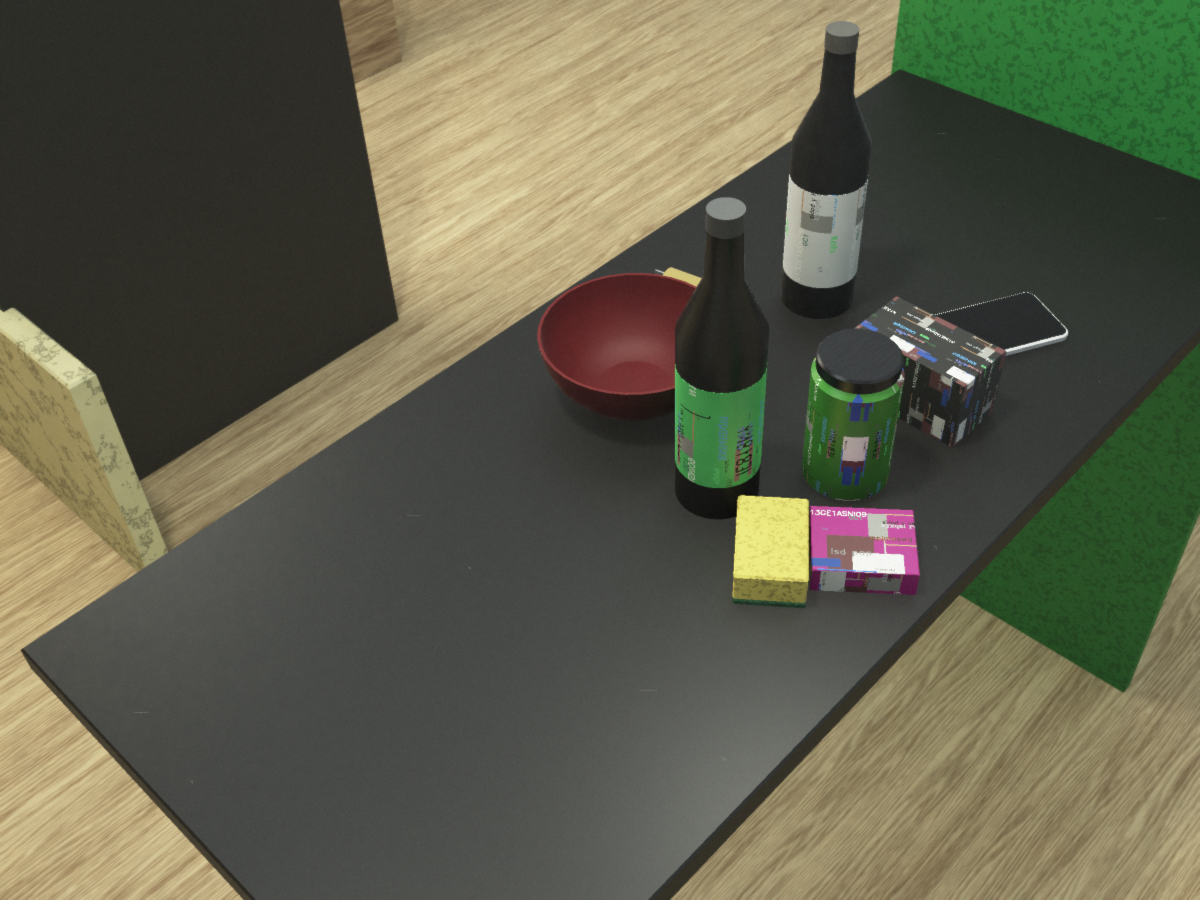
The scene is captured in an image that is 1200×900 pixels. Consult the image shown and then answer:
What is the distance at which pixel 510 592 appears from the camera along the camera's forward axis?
111.2 centimetres

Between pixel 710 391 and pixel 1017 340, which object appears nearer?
pixel 710 391

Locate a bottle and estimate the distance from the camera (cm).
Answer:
(827,188), 125.0 cm

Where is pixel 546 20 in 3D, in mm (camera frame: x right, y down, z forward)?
(-154, -1240, 3787)

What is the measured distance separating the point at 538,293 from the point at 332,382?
495 millimetres

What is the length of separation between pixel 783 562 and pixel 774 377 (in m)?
0.275

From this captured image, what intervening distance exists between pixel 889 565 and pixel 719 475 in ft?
0.527

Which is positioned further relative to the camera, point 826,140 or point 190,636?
point 826,140

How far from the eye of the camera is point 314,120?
2391 millimetres

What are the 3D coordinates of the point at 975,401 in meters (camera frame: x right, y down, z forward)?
(0.343, -0.044, 1.200)

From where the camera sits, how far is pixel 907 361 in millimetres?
1198

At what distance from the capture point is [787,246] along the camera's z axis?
1.329 m

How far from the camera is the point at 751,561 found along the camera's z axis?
1.078 m

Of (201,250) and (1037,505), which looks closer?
(1037,505)

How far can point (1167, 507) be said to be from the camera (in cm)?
180.3

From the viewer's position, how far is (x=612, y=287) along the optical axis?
4.302 ft

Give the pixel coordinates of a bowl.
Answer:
(616, 343)

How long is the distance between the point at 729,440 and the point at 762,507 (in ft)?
0.229

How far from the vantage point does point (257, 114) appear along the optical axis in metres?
2.293
